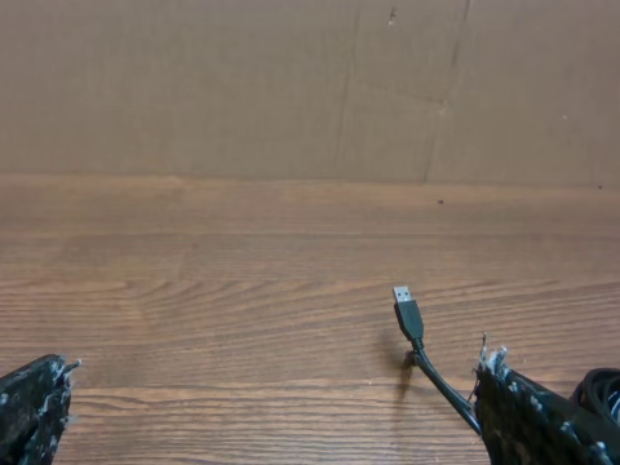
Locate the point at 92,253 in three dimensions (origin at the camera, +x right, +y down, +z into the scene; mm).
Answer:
(-222, 22, 412)

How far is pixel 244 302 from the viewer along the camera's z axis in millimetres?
373

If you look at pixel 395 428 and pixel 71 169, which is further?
pixel 71 169

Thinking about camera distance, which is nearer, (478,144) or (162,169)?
(162,169)

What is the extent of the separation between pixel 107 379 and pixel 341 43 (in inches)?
18.82

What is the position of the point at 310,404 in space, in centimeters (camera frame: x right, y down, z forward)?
(0.0, 11.9, 28.9)

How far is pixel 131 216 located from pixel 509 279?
427mm

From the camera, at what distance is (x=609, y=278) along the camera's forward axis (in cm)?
47.7

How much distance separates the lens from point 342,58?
1.845 ft

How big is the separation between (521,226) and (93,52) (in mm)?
592

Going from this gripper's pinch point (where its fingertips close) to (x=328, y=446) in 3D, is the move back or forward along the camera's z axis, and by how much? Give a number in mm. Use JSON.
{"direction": "forward", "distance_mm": 170}

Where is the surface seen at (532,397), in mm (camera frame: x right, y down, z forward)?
(40, 30, 78)

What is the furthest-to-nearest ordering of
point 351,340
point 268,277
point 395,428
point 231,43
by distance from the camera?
point 231,43 → point 268,277 → point 351,340 → point 395,428

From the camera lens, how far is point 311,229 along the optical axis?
502mm

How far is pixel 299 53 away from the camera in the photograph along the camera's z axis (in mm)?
549

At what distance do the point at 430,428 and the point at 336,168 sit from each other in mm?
418

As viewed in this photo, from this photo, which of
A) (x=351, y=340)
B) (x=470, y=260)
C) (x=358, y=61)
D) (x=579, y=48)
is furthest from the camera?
(x=579, y=48)

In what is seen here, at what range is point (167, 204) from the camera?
52.0 centimetres

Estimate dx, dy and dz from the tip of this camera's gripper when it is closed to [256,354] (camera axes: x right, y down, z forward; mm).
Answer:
(-34, 61, 228)

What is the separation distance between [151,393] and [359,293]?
205 mm

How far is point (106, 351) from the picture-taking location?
0.306 m

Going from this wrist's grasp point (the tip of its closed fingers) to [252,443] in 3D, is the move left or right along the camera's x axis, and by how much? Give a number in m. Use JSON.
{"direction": "left", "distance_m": 0.028}

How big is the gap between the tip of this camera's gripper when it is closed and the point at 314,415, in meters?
0.208

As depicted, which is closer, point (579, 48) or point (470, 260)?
point (470, 260)

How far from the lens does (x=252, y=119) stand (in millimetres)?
580

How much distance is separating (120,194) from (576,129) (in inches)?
26.69

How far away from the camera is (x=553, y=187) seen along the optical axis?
2.300 ft
